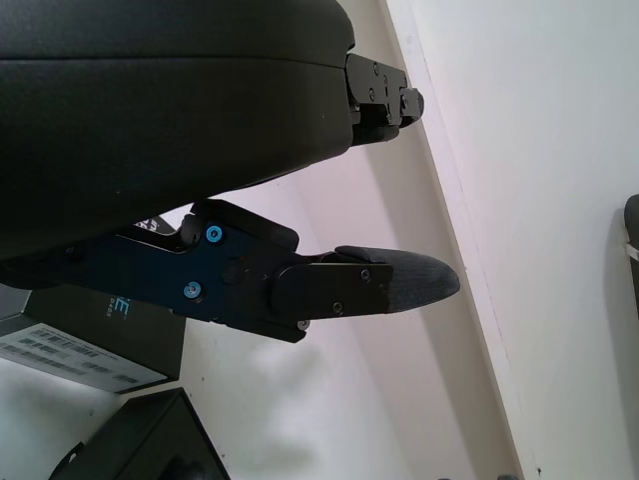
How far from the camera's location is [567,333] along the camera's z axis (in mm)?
588

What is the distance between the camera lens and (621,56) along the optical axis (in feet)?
1.483

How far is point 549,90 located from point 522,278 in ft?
0.826

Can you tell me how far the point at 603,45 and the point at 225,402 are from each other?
0.549m

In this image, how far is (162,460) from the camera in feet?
0.542

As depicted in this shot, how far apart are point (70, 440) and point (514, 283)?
552 millimetres

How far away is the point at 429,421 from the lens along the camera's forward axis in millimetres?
655

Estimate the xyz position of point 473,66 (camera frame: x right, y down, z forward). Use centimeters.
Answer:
(18.3, -20.2, 46.0)

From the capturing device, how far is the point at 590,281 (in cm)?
55.5

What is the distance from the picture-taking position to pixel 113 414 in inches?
7.47

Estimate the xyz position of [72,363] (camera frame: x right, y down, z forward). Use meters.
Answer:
(-0.103, 0.052, 0.162)

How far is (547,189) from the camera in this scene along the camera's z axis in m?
0.510

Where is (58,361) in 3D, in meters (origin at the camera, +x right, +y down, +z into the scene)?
(-0.106, 0.051, 0.158)

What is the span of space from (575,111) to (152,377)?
0.536 meters

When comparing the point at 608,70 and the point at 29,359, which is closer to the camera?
the point at 29,359

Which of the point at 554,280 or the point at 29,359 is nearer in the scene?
the point at 29,359

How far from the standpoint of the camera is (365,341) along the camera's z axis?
1.987 feet

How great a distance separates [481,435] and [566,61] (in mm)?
583

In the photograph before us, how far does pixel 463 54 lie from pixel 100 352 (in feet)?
1.554

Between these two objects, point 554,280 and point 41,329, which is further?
point 554,280

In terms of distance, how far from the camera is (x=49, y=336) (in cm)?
14.0
